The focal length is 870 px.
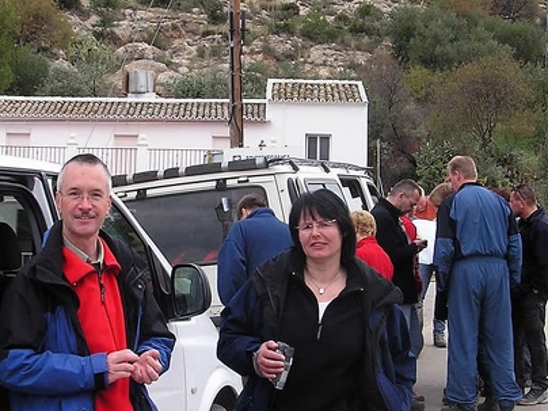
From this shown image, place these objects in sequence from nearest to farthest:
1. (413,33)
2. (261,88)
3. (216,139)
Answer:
1. (216,139)
2. (261,88)
3. (413,33)

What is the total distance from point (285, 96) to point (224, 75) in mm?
11759

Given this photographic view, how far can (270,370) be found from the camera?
118 inches

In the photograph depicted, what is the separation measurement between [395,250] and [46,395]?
16.3 ft

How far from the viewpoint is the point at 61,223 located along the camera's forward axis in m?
3.15

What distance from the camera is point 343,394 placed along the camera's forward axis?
10.4 feet

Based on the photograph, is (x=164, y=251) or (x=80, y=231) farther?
(x=164, y=251)

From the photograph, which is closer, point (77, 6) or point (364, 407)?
point (364, 407)

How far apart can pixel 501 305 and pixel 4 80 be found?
37.7m

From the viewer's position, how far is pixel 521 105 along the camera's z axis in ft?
122

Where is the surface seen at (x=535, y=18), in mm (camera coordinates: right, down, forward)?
(19808, -14189, 66063)

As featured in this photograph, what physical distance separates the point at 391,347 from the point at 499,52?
4287 centimetres

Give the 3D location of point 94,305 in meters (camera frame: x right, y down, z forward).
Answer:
(-0.64, 0.36, 3.09)

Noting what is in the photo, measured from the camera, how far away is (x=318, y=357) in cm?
313

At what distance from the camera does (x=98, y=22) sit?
2227 inches

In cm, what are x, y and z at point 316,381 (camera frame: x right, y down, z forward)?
(15, 64, 313)

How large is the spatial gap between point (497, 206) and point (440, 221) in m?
0.51

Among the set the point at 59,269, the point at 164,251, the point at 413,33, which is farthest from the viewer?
the point at 413,33

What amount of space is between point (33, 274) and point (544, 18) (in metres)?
68.8

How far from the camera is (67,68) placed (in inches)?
1685

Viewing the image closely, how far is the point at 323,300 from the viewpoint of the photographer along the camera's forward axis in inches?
127

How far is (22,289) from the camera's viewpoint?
9.69 feet

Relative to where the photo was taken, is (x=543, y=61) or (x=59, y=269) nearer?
(x=59, y=269)
